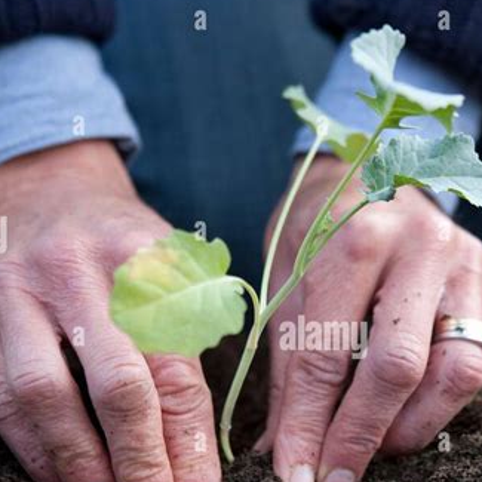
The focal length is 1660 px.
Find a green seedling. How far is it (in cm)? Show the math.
Location: (197, 266)
Endpoints: (141, 349), (456, 94)
Apparent size = sqrt((456 - 141)**2 + (349 - 94)**2) = 405 px
Physical size ~ 13.9 cm
Depth = focal length * physical size / apparent size = 1660 * 13.9 / 405 = 57.0 cm
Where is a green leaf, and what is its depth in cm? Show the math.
Location: (178, 295)
Endpoints: (111, 304), (242, 286)
Apparent size = sqrt((242 - 111)**2 + (304 - 286)**2) = 132 px
Physical size ~ 4.3 cm
Depth = focal length * physical size / apparent size = 1660 * 4.3 / 132 = 54.1 cm
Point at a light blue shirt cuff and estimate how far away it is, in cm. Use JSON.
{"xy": [367, 119], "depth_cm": 76.7}
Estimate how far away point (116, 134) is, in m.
0.733
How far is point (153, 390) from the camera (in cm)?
60.9
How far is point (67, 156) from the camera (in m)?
0.715
